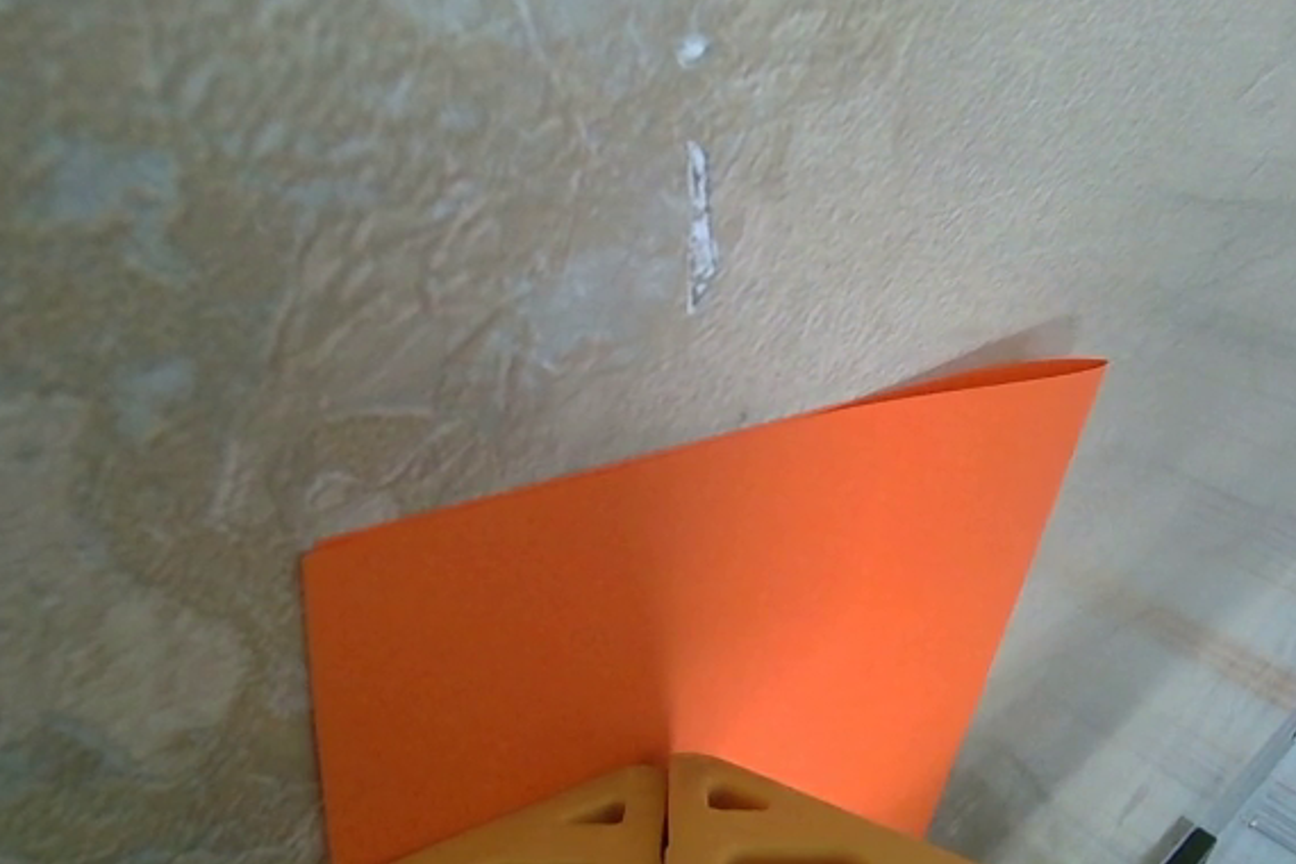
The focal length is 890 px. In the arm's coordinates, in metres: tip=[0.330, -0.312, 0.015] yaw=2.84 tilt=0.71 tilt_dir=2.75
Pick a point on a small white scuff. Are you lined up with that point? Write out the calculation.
Small white scuff: pixel (701, 226)
Spot straight below the gripper: (657, 795)
Error right in the picture ≈ 0.002 m
Error up in the picture ≈ 0.060 m
Picture right, in the arm's axes = (cos(yaw), sin(yaw)) = (cos(2.84), sin(2.84)) = (-0.955, 0.297)
Picture up, in the arm's axes = (-sin(yaw), cos(yaw)) = (-0.297, -0.955)
Move = error right · picture right + error up · picture up = 0.002 · (-0.955, 0.297) + 0.060 · (-0.297, -0.955) = (-0.020, -0.057) m
Target = tip + move = (0.330, -0.312) + (-0.020, -0.057) = (0.310, -0.369) m
Distance to move = √((-0.020)² + (-0.057)²) = 0.060 m
Lined up (within 0.02 m)? 0.060 ≥ 0.02, so no
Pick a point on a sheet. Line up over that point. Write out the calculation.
Sheet: pixel (705, 569)
Spot straight below the gripper: (657, 795)
Error right in the picture ≈ 0.005 m
Error up in the picture ≈ 0.029 m
Picture right, in the arm's axes = (cos(yaw), sin(yaw)) = (cos(2.84), sin(2.84)) = (-0.955, 0.297)
Picture up, in the arm's axes = (-sin(yaw), cos(yaw)) = (-0.297, -0.955)
Move = error right · picture right + error up · picture up = 0.005 · (-0.955, 0.297) + 0.029 · (-0.297, -0.955) = (-0.013, -0.026) m
Target = tip + move = (0.330, -0.312) + (-0.013, -0.026) = (0.317, -0.338) m
Distance to move = √((-0.013)² + (-0.026)²) = 0.029 m
Already lined up (within 0.02 m)? 0.029 ≥ 0.02, so no
